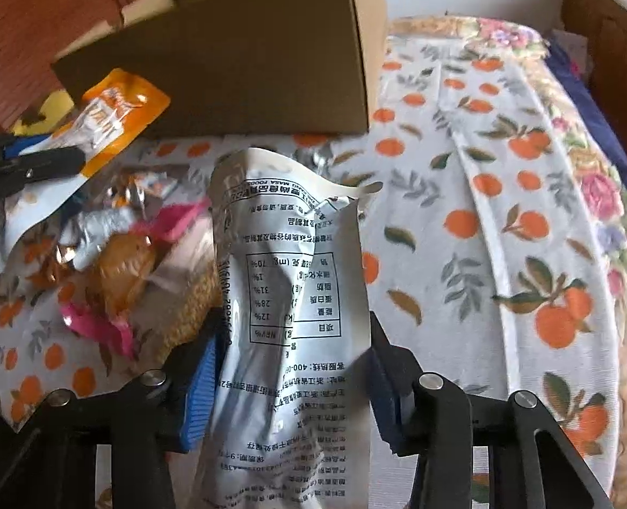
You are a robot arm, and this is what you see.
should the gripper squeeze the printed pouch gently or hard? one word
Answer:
Gently
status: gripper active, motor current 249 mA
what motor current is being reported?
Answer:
The motor current is 249 mA.
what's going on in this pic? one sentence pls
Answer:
A black gripper is holding a crinkled packet over a patterned cloth, with wrapped items and a cardboard box nearby.
Based on this photo, what's the distance between the surface at x=471, y=11 and the grey-white snack pouch at x=289, y=331? Round it.
Answer:
Roughly 83 in
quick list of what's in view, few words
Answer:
packets, wrapped items, cardboard box, fruit-print cloth, black grippers
what depth is the grey-white snack pouch at x=289, y=331 at
Round it.
Answer:
Roughly 4 in
Is the surface at x=83, y=51 further away from the camera than the surface at x=113, y=369? Reply YES or NO.
Answer:
YES
